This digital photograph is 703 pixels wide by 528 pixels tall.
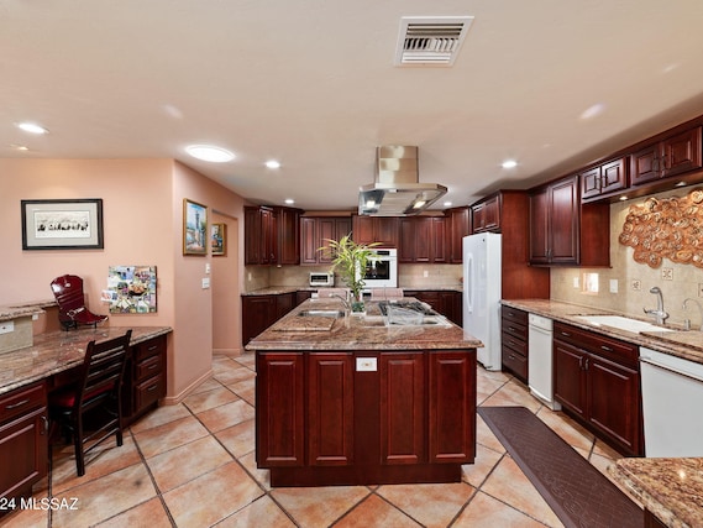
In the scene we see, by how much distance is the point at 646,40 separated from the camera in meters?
1.30

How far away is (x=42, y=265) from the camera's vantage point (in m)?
3.02

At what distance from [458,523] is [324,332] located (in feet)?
4.35

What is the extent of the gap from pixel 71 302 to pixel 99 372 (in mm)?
1166

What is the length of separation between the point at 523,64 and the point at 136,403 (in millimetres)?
3727

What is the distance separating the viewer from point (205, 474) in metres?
2.04

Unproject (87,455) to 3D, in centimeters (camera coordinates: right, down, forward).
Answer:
(-192, 140, 226)

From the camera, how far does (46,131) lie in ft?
7.86

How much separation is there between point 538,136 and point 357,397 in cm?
247

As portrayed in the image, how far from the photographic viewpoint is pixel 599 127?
2175mm

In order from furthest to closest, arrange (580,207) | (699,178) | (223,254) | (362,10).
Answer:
(223,254)
(580,207)
(699,178)
(362,10)

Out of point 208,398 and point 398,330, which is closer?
point 398,330

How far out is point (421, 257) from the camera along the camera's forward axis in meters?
5.54

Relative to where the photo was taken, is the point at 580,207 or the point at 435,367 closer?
the point at 435,367

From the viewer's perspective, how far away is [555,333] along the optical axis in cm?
275

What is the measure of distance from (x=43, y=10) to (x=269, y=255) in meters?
4.06

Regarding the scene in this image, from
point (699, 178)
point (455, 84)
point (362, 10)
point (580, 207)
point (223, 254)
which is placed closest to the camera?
point (362, 10)

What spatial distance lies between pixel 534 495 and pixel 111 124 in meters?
3.81

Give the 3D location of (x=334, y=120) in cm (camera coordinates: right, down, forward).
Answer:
(-12, -103, 213)

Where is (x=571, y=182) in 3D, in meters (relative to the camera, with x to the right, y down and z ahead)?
(2.32, -0.86, 2.98)

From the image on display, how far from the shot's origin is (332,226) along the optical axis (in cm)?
563

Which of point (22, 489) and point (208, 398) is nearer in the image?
point (22, 489)

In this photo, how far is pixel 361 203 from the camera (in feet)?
9.98
